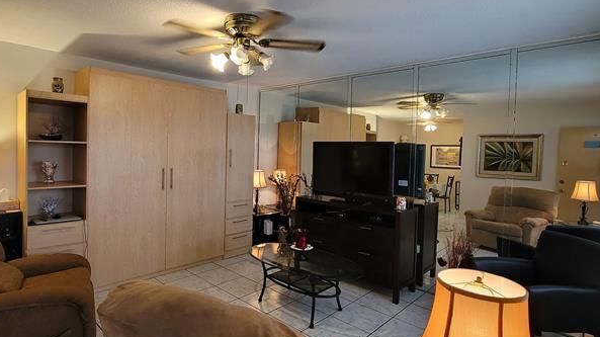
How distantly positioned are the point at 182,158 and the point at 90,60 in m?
1.52

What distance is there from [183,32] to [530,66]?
3.17 metres

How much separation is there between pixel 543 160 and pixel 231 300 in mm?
3183

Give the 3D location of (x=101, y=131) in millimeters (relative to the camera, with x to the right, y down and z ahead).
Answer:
(-2077, -391, 3039)

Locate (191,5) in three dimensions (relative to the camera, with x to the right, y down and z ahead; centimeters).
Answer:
(-77, -115, 211)

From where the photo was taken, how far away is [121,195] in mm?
3233

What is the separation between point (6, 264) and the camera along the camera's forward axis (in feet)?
7.09

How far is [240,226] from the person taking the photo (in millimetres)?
4493

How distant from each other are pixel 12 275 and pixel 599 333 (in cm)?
404

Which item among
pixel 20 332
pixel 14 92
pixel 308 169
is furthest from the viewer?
pixel 308 169

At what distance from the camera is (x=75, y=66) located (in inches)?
125

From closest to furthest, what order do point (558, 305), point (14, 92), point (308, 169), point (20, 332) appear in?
point (20, 332)
point (558, 305)
point (14, 92)
point (308, 169)

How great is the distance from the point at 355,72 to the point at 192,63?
2039 millimetres

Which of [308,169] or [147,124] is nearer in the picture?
[147,124]

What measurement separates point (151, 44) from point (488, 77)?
132 inches

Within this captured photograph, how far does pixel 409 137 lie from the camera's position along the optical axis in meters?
3.80

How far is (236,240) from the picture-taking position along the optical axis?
4439 millimetres

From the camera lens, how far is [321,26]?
2573mm

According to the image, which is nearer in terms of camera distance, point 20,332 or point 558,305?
point 20,332

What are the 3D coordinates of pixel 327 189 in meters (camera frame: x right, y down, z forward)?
(0.32, 0.27, 4.17)

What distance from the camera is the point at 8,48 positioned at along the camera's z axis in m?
2.74

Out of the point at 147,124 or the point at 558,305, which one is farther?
the point at 147,124

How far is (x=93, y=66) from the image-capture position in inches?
131
